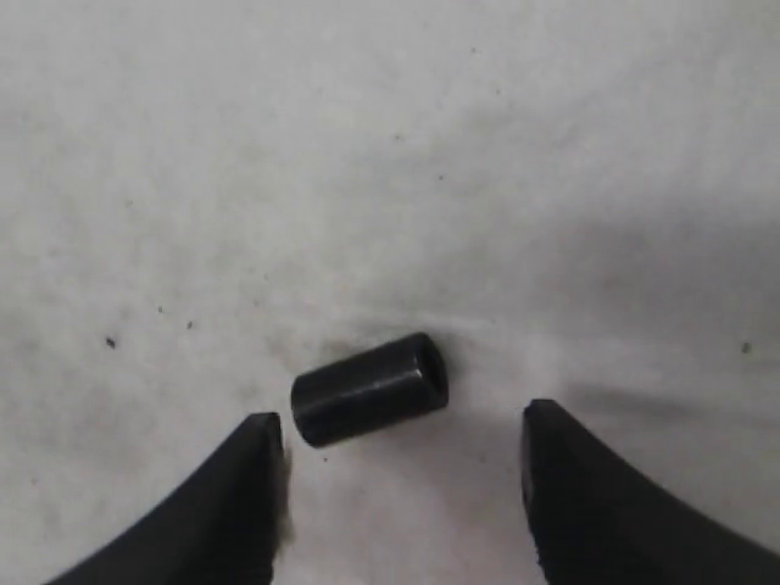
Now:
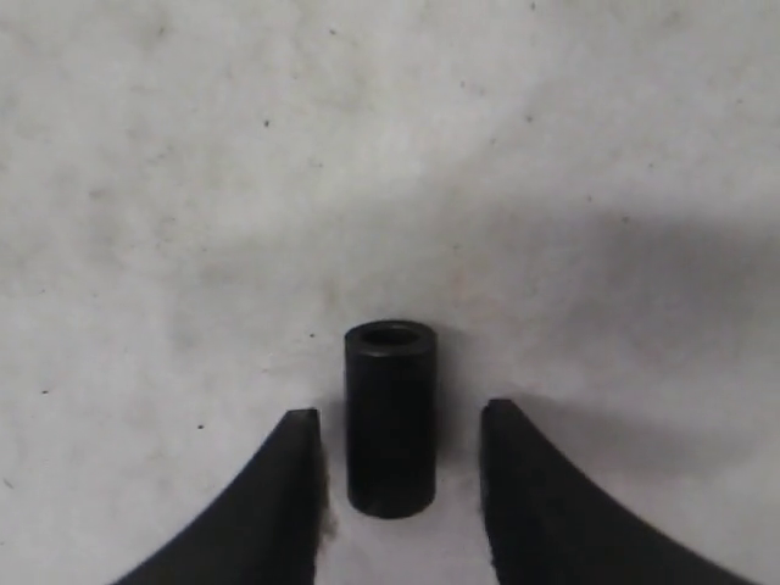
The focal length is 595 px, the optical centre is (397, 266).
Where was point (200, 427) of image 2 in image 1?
out of view
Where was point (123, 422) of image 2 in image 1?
out of view
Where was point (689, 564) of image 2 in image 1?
on the gripper
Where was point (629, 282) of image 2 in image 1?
out of view
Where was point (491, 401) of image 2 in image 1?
on the gripper
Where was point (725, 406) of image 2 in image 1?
out of view
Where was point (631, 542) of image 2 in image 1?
on the gripper
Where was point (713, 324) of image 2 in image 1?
out of view
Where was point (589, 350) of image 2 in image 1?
out of view
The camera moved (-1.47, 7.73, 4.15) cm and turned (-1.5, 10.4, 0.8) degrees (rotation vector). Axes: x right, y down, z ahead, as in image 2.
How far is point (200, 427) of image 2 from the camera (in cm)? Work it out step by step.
Match in image 1: out of view, so can't triangulate
Depth by eye ≈ 12.9 cm
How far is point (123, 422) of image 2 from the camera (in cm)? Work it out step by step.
Match in image 1: out of view, so can't triangulate
Depth by eye ≈ 13.0 cm
